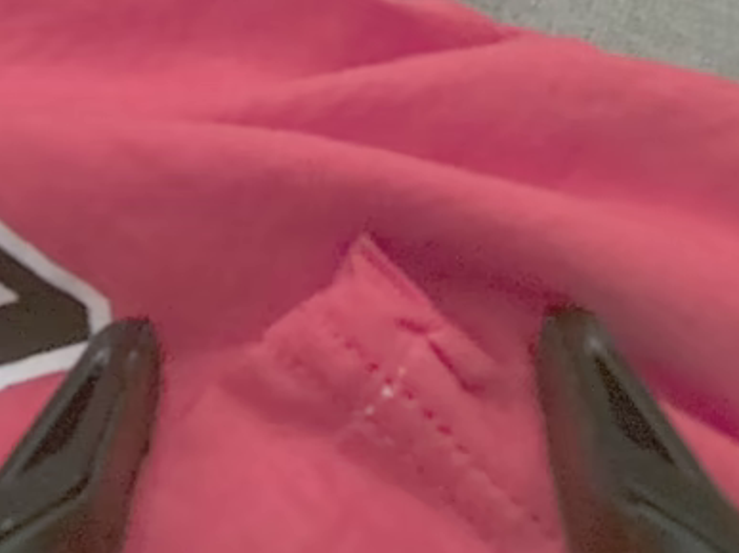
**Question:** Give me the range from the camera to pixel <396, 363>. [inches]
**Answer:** about 3.8 inches

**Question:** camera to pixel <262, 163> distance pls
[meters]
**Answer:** about 0.101 meters

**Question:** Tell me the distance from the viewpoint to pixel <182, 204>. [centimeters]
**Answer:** about 10.0 centimeters

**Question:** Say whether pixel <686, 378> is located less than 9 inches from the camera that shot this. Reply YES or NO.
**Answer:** YES

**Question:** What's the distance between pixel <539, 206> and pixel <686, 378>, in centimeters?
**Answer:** about 2.3 centimeters

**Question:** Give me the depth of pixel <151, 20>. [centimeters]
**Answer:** about 12.6 centimeters

